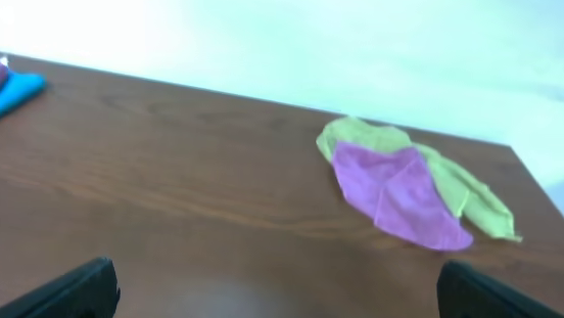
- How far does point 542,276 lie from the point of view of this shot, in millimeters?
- 500 mm
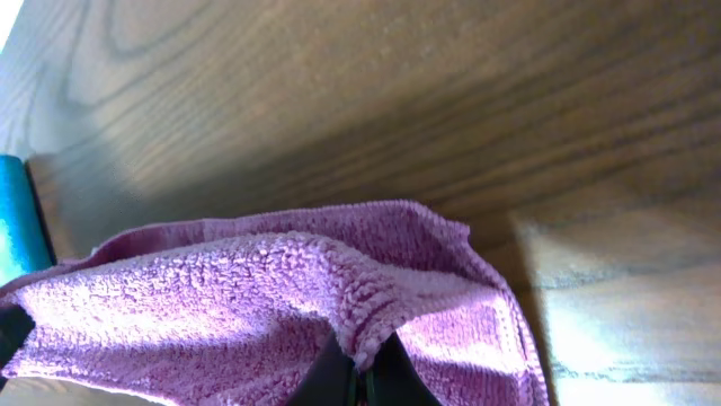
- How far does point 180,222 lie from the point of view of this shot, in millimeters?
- 206 mm
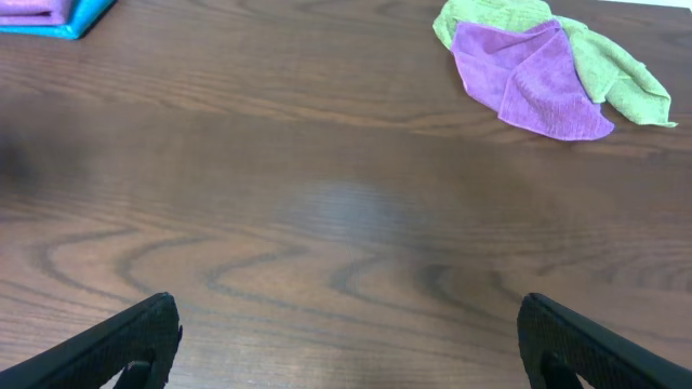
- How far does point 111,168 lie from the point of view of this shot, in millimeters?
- 434 mm
